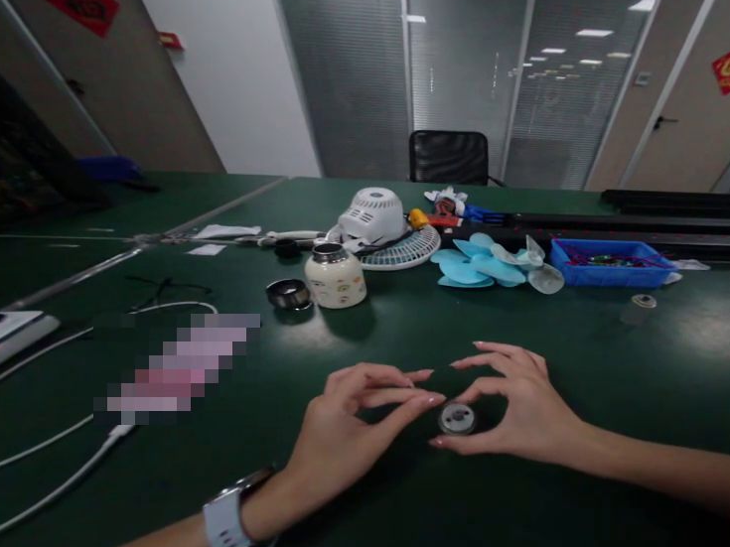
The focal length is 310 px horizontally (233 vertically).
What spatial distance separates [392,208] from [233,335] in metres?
0.335

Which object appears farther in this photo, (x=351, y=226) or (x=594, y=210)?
(x=594, y=210)

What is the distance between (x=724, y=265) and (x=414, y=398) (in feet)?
2.423

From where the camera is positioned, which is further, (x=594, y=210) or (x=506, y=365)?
(x=594, y=210)

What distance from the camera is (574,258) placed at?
0.512 meters

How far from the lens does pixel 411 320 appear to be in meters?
0.468

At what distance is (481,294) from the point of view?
490 mm

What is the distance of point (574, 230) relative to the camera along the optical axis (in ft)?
1.851

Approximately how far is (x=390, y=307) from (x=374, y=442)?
0.281 metres

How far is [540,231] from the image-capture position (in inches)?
22.87

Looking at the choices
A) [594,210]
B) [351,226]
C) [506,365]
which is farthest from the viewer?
[594,210]

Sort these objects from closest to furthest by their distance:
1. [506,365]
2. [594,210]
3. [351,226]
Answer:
[506,365]
[351,226]
[594,210]

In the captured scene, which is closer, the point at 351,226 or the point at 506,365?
the point at 506,365

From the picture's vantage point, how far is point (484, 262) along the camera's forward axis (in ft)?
1.673

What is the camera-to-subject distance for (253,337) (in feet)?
1.612

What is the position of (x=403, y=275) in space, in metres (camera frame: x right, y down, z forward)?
(0.069, 0.006, 0.571)

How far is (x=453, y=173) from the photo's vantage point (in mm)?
1644

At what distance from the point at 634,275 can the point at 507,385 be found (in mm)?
407

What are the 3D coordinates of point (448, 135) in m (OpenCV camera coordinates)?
(0.418, -0.955, 1.547)

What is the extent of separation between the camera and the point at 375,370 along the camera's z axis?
0.251 metres

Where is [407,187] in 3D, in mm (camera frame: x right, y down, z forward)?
(209, -572, 1567)

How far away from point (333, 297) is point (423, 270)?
7.08 inches

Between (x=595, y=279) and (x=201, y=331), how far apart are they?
0.579 meters
